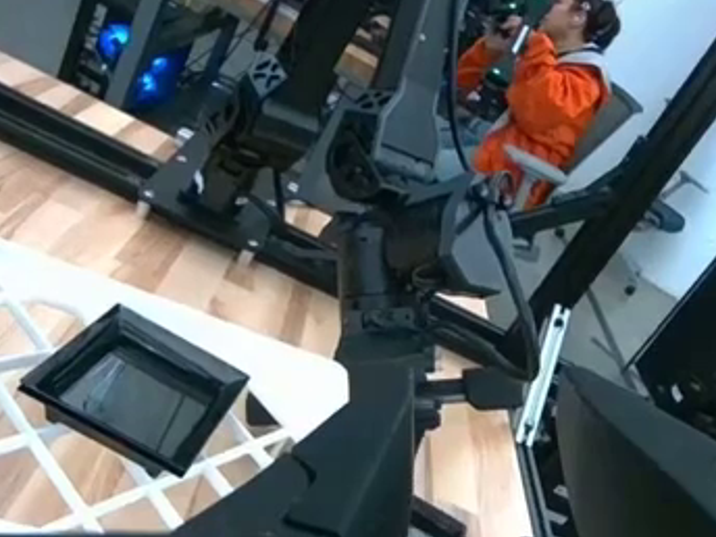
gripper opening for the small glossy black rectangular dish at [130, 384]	6.3 cm
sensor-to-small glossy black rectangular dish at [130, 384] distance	25.7 cm
